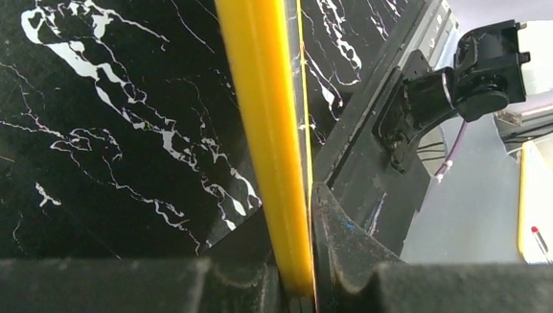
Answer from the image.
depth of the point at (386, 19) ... 54.6 cm
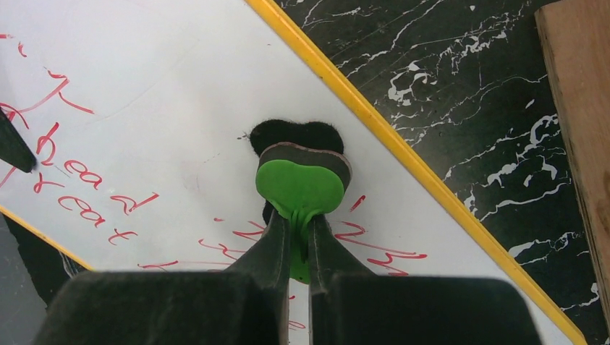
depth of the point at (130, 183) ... 18.3 cm
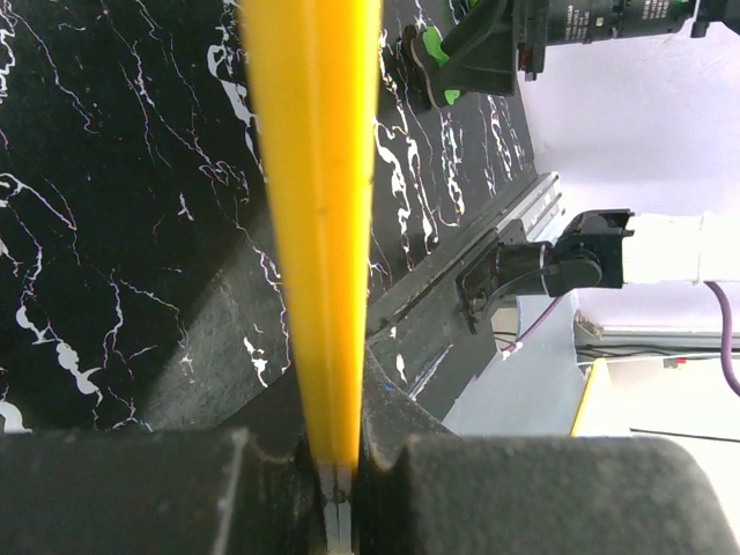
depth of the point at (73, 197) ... 23.2 cm
